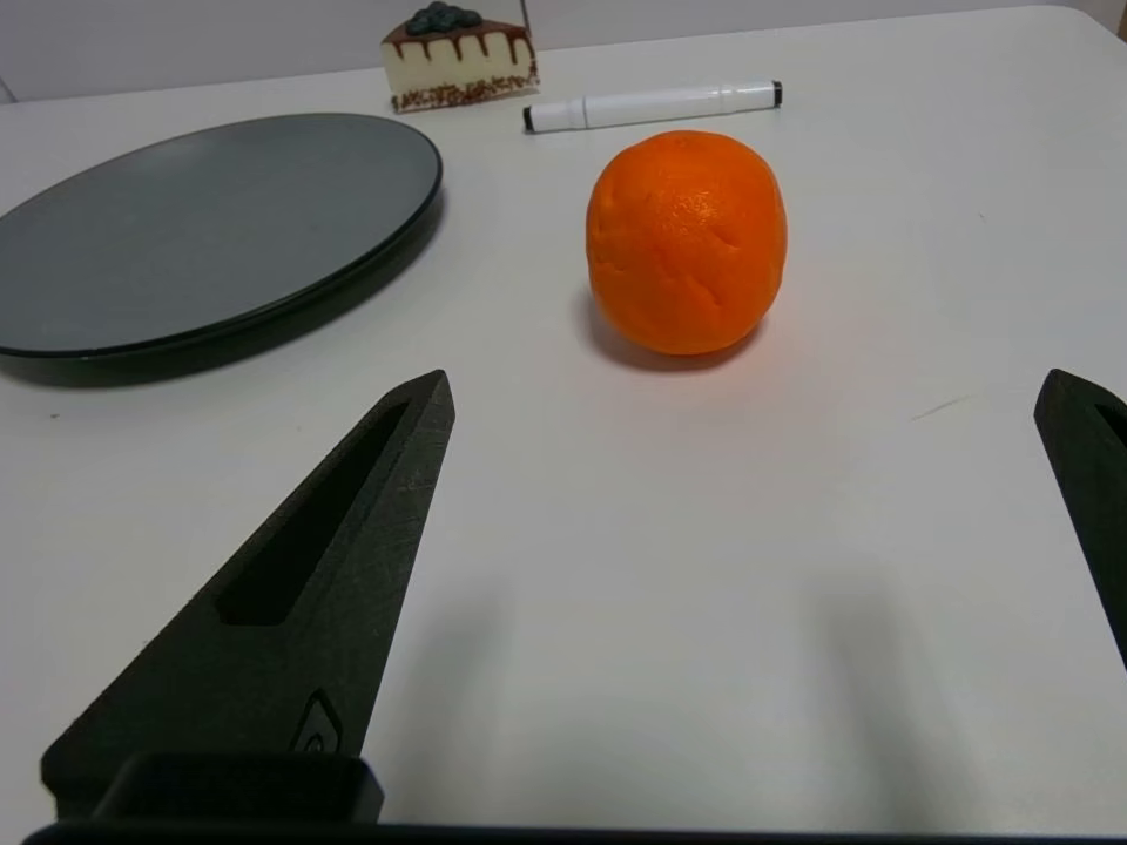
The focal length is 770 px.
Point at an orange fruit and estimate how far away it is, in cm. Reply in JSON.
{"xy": [688, 240], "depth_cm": 25.3}
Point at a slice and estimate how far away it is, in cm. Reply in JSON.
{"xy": [459, 59], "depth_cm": 48.3}
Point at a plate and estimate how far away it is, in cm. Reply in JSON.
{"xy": [190, 229], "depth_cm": 39.1}
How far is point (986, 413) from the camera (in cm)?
26.5
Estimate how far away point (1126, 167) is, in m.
0.38
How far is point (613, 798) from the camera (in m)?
0.18
